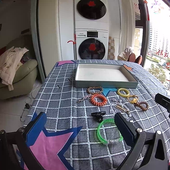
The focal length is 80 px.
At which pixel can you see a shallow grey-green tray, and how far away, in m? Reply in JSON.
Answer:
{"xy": [105, 85], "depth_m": 0.320}

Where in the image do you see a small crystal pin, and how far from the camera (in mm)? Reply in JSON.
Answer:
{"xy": [84, 98], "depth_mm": 270}

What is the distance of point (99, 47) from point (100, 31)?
0.323 m

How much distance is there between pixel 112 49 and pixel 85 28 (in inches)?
26.62

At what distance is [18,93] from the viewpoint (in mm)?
875

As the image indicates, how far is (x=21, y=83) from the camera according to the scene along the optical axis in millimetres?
809

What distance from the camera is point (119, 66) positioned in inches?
19.19

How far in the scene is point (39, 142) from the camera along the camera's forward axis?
0.461ft

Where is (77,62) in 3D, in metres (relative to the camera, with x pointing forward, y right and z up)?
(0.598, -0.053, 0.172)

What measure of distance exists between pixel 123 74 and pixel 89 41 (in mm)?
1083

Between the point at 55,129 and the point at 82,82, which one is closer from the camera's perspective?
the point at 55,129

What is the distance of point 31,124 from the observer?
68mm

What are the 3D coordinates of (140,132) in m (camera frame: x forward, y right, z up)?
(0.056, 0.058, -0.046)

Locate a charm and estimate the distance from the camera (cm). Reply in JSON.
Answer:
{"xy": [133, 99], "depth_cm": 26.7}

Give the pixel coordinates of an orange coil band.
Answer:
(98, 99)

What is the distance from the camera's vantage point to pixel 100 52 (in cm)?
139.4

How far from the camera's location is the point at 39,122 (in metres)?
0.080

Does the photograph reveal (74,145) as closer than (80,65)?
Yes

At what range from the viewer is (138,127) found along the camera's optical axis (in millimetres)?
172

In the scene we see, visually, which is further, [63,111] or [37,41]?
[37,41]

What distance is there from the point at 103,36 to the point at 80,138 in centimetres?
150.4

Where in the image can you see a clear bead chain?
(124, 106)

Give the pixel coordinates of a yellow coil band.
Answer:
(123, 92)
